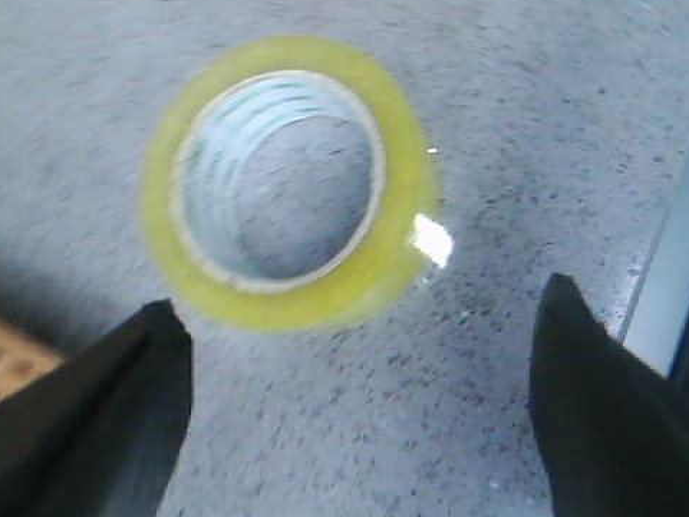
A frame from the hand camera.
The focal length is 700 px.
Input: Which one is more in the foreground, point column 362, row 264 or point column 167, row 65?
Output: Point column 362, row 264.
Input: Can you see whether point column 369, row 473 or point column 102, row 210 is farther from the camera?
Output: Point column 102, row 210.
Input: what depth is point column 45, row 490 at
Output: 76 millimetres.
